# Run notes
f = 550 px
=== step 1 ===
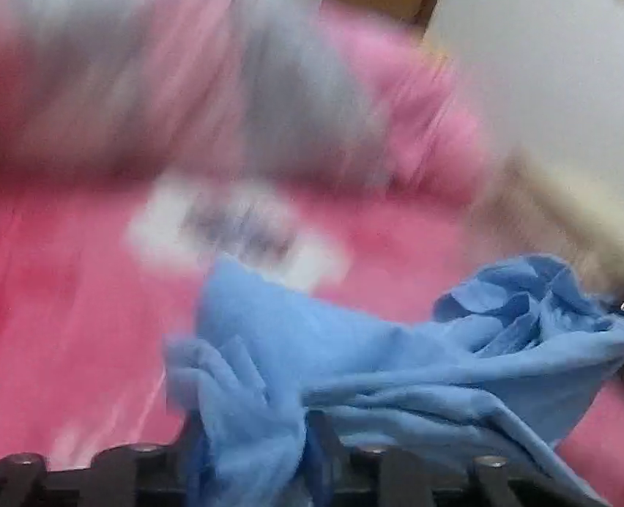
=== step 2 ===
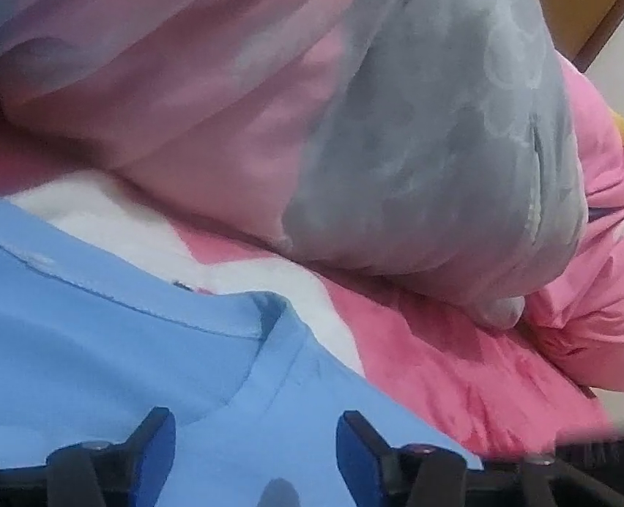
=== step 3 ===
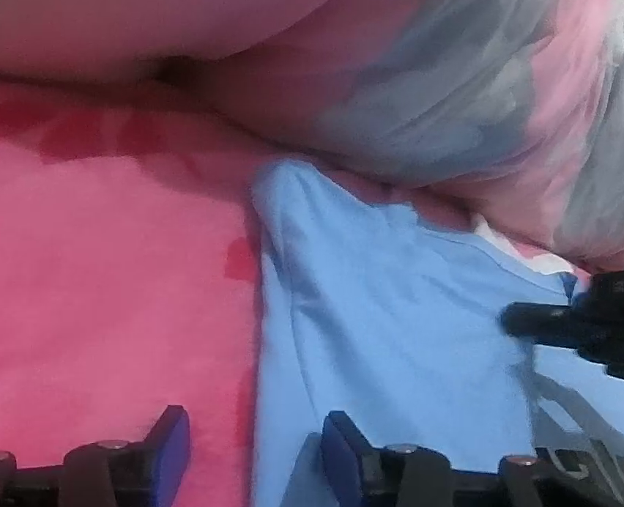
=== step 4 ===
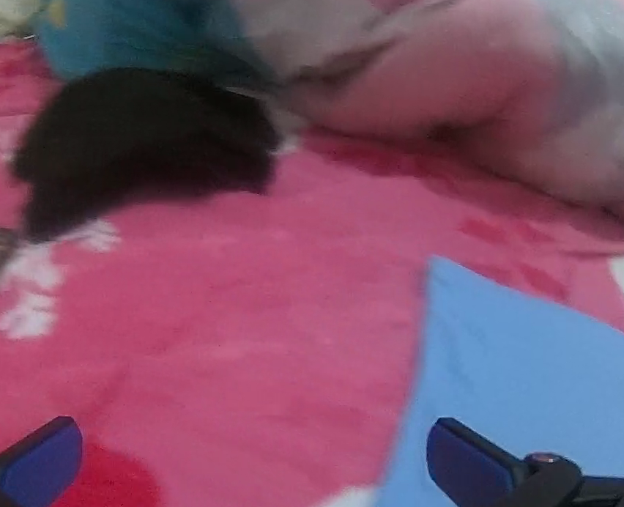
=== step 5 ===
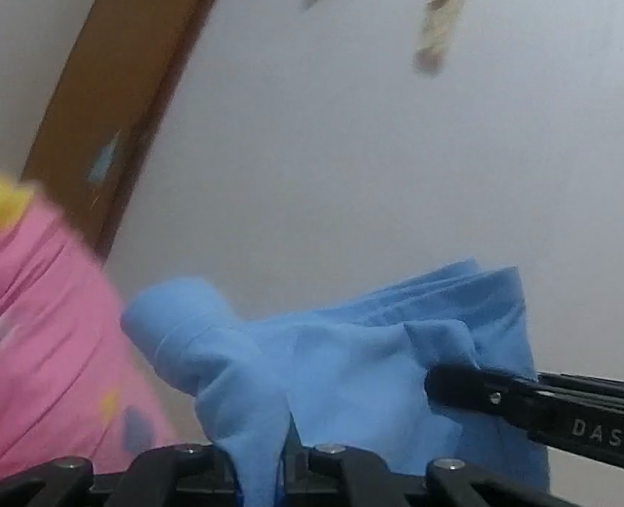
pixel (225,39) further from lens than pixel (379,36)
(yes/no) Yes
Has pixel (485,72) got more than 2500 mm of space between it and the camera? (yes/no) No
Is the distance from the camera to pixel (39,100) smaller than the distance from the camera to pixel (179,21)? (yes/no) No
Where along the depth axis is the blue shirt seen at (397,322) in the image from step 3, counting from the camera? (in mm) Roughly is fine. 235 mm
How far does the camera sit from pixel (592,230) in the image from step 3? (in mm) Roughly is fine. 513 mm
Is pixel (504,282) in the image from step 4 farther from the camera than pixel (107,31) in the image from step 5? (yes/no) No
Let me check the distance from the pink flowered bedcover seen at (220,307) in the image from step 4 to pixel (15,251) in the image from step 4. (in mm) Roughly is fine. 128 mm
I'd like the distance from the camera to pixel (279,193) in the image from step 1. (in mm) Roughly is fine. 742 mm
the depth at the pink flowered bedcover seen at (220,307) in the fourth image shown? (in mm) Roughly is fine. 295 mm
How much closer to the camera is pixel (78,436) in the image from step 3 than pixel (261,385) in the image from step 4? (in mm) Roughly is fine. 132 mm
